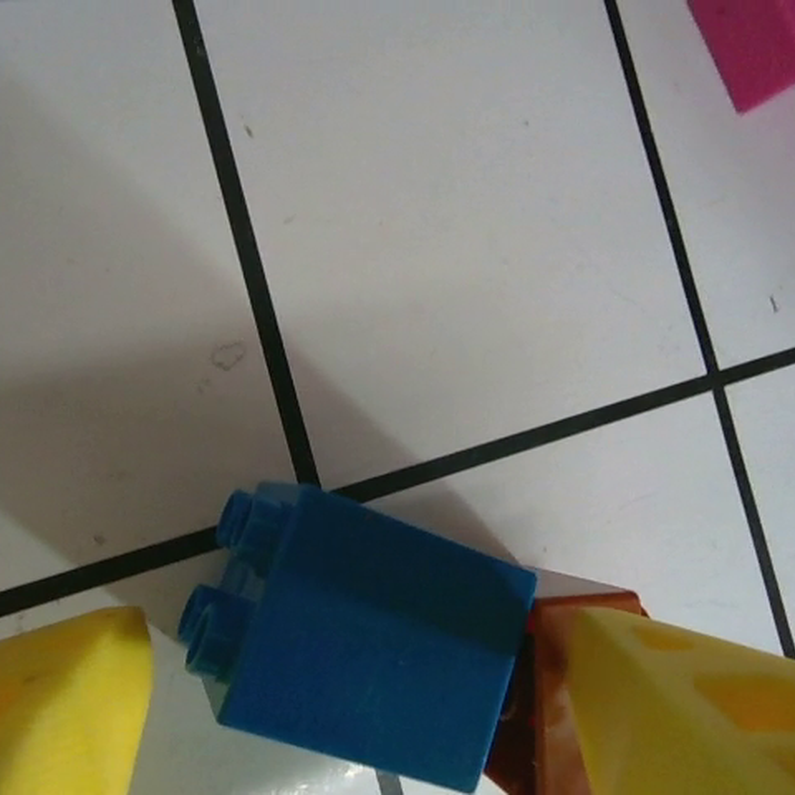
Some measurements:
If rows were numbered upward starting from the bottom edge, which of the blue lego near x=355, y=636 or the pink lego near x=767, y=45 would be in a lower-numbered row? the blue lego
If the image were wrongly displayed as its mirror image, which way would one look from the blue lego near x=355, y=636 to find the pink lego near x=767, y=45, left or right? left
Tapping the pink lego near x=767, y=45 on its left edge sends it which way, toward the centre or away from the centre of the image? away from the centre
If the two objects were slid sideways until they lined up along the camera's line of sight, which would be blocked from view, the pink lego near x=767, y=45 or the blue lego near x=355, y=636? the pink lego
